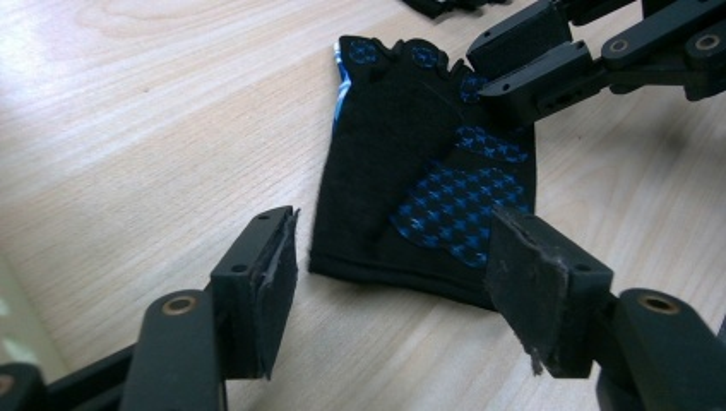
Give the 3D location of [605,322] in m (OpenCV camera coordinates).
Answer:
(0.042, 0.021, 0.065)

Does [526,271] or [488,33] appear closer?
[526,271]

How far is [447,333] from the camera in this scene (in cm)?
11.8

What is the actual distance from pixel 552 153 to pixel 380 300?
0.105 meters

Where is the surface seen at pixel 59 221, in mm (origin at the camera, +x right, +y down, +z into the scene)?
(-93, 5, 113)

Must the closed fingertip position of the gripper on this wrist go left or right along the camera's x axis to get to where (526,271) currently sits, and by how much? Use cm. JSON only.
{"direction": "right", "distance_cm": 2.5}

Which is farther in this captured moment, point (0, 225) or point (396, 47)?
point (396, 47)

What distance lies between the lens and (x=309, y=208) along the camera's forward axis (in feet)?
0.428

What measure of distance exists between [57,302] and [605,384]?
0.437 feet

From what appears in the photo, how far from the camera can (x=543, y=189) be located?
0.502 feet

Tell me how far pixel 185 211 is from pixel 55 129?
0.056m

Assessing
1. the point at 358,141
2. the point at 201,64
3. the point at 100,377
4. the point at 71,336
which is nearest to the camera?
the point at 100,377

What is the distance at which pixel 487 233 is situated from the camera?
0.114 metres

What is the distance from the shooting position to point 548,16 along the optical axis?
0.150 m

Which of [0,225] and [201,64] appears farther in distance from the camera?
[201,64]

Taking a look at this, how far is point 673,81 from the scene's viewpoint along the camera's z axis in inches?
4.80

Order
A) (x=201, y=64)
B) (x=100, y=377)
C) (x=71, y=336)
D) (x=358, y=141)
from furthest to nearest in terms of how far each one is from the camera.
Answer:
1. (x=201, y=64)
2. (x=358, y=141)
3. (x=71, y=336)
4. (x=100, y=377)

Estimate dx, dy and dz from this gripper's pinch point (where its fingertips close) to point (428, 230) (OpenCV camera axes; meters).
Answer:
(0.012, 0.001, 0.008)

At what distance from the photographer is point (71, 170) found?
12.2cm

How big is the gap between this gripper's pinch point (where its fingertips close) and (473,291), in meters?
0.032

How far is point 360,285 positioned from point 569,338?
0.213ft

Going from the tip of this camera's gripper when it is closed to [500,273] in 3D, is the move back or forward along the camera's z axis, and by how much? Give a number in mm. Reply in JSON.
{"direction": "back", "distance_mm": 25}

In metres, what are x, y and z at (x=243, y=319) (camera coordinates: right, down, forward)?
(-0.022, 0.021, 0.068)

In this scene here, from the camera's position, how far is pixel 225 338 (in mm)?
67

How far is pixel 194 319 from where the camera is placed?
61mm

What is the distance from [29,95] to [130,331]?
97 mm

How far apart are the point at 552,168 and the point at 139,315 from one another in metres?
0.162
